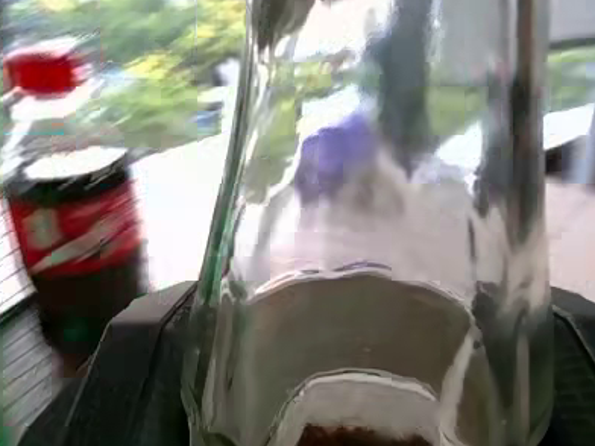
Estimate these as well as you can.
What's the range from the camera to the point at 571,427? Answer in centimeters. A rough figure will do.
=> I'd estimate 7 centimetres.
Tell me the distance between the camera and the point at 100,225. Answer in centimeters. A rough figure will do.
=> It's 25 centimetres away.
Give the depth of the point at 199,431 relative to the camera. Answer in centimeters. A rough figure will do.
=> Depth: 7 centimetres.
Is the gap between the camera and the point at 108,222 smaller than 13 centimetres? Write 1 for yes and 0 for no.
=> 0
Check which of the point at 557,296 and the point at 62,164 is farther from the camera.
=> That would be the point at 62,164.
Say how far the point at 62,164 is from the point at 557,296. Answer in centimeters. A rough figure will do.
=> ~21 centimetres
Check: the point at 72,58 nearer than 17 centimetres to camera? Write 1 for yes and 0 for no.
=> 0
